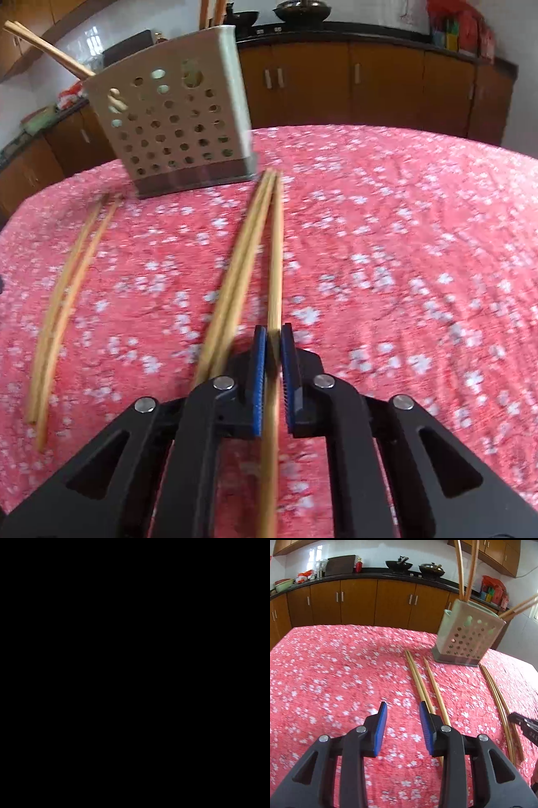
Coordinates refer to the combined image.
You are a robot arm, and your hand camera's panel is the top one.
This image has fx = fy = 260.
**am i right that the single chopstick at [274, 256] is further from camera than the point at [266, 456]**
Yes

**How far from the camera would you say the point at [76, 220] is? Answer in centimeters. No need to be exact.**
25 cm

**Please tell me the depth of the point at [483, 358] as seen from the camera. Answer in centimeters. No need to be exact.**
10 cm

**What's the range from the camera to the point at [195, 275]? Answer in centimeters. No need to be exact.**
17 cm

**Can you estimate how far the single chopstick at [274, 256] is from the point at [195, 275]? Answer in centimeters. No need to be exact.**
5 cm

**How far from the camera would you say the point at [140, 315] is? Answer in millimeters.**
151 mm

